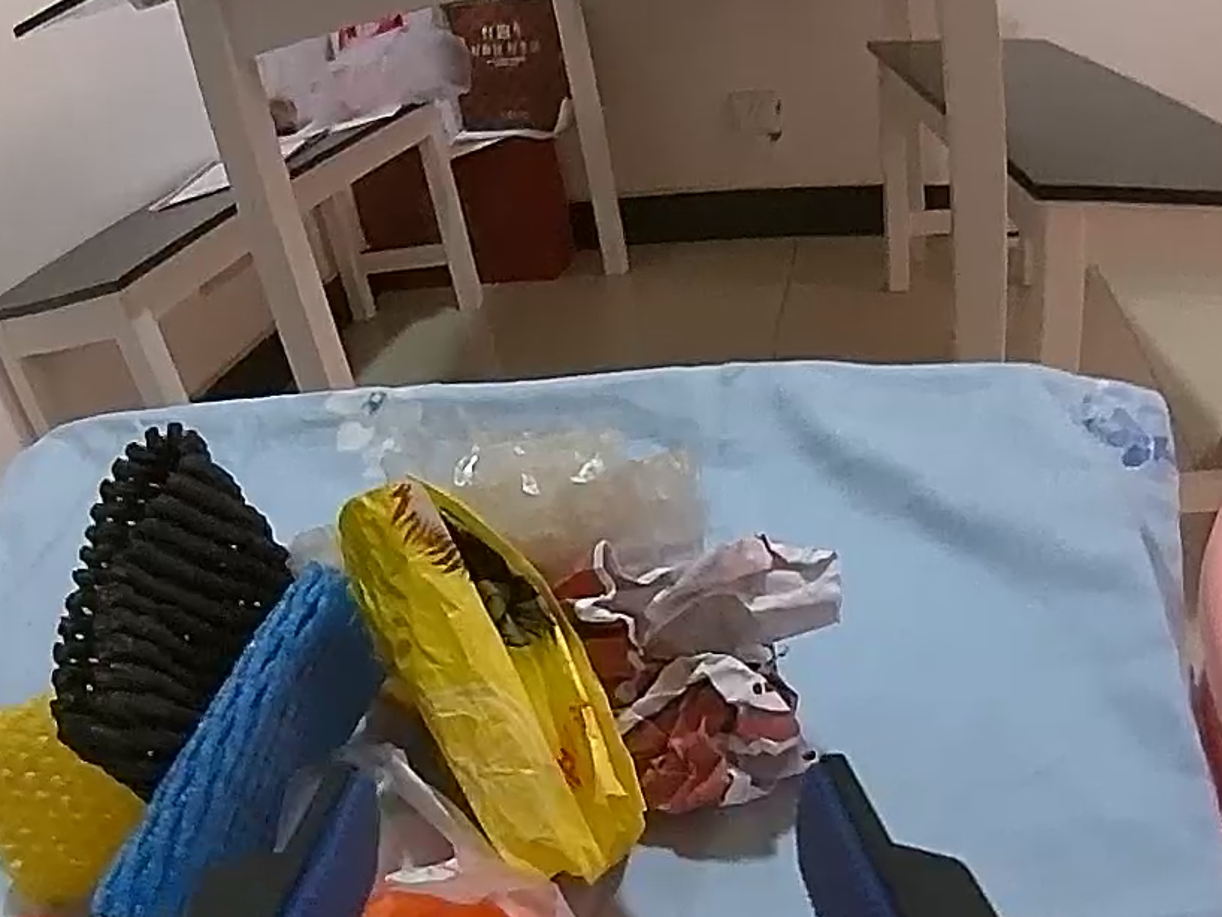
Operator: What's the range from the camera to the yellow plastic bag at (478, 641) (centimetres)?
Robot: 18.2
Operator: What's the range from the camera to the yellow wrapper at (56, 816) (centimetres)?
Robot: 20.5
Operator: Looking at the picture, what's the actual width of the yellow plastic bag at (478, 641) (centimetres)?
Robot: 3.5
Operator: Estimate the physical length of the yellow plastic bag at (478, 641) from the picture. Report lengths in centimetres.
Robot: 9.0
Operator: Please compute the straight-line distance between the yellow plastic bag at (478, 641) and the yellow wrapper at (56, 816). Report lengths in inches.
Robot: 5.2
